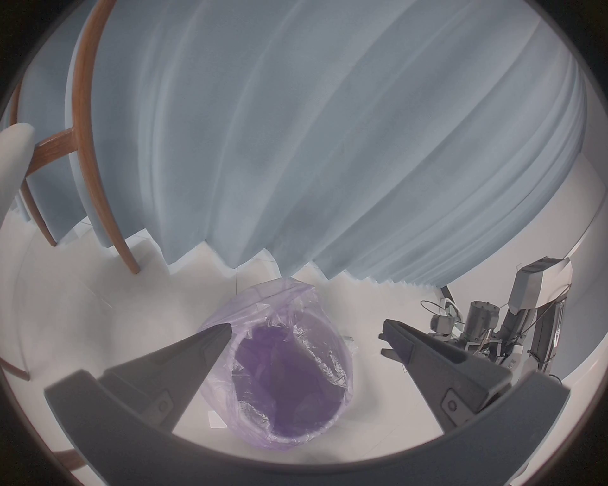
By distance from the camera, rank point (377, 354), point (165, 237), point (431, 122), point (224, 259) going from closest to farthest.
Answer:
point (431, 122) → point (165, 237) → point (224, 259) → point (377, 354)

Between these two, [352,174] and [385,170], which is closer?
[385,170]

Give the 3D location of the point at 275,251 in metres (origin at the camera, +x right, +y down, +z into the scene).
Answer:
(-0.101, 0.027, 0.591)

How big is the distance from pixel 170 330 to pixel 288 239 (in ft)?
1.414

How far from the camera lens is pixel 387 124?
0.879ft

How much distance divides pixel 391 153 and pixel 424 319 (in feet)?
4.143

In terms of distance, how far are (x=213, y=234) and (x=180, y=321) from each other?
0.858 ft

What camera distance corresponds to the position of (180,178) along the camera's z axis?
0.227 meters

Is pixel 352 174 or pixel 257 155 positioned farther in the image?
pixel 352 174

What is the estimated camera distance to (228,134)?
25.1 cm

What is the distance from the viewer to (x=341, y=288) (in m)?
0.737

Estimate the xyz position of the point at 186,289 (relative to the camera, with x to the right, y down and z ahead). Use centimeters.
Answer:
(-33.3, 13.3, 39.7)

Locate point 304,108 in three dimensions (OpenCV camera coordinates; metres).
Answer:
(0.000, -0.184, 0.183)

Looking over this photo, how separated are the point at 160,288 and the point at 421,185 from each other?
2.536 ft

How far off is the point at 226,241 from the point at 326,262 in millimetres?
405

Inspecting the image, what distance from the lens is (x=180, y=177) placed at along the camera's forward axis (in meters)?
0.227

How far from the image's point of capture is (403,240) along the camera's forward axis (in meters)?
0.586

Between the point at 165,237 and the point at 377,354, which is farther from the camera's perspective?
the point at 377,354

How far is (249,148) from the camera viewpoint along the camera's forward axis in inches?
10.04

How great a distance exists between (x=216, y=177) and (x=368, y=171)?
1.096 feet

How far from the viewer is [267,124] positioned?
8.62 inches

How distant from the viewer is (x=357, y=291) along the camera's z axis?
0.780m

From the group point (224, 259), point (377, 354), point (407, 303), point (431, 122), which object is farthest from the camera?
point (407, 303)
